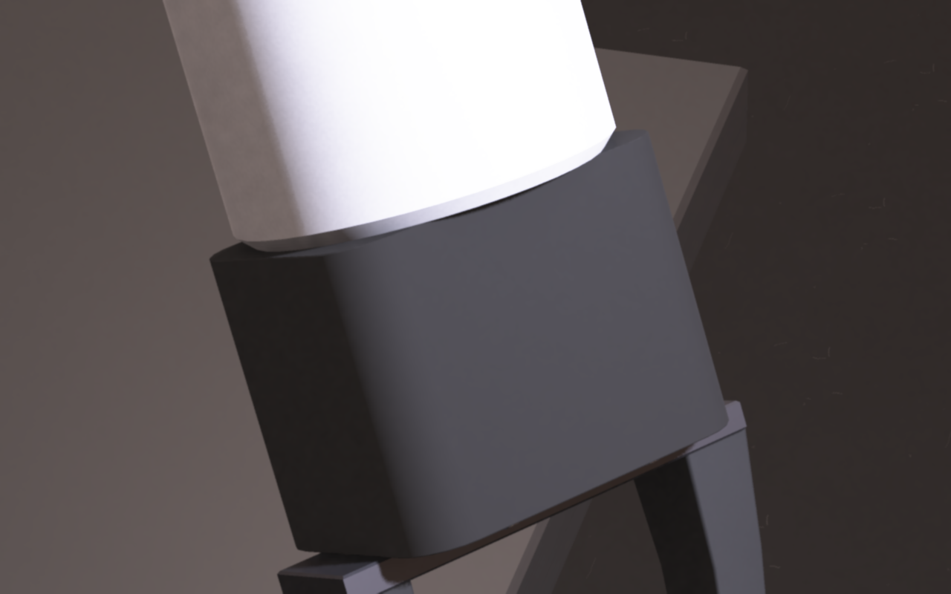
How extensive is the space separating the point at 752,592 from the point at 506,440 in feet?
0.262

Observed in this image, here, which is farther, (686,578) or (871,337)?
(871,337)

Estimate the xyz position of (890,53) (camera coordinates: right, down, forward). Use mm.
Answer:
(318, -187, 2973)

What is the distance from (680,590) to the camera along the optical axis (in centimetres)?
76.5

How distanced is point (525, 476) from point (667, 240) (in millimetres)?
55

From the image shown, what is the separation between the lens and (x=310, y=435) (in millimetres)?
715

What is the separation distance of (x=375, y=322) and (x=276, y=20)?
2.23 inches

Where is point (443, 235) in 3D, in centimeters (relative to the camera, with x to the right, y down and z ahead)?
(-0.6, -1.1, 69.7)

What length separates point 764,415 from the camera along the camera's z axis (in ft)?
8.496

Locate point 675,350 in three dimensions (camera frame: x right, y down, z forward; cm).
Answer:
(3.8, 1.0, 72.6)

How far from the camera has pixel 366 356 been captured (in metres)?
0.694

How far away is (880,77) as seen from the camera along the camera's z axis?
9.659ft

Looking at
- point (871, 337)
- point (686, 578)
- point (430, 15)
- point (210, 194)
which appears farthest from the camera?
point (871, 337)

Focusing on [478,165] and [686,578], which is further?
[686,578]

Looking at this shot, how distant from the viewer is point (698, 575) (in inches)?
29.86

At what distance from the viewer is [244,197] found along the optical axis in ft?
2.326

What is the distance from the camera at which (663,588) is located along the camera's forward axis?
2440mm

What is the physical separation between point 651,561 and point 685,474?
1.718 m

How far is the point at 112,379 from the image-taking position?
3.498 ft

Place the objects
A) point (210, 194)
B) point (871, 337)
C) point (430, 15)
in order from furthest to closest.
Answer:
point (871, 337), point (210, 194), point (430, 15)

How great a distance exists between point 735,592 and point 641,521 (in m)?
1.743

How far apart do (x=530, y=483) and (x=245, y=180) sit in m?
0.076

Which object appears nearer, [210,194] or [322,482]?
[322,482]
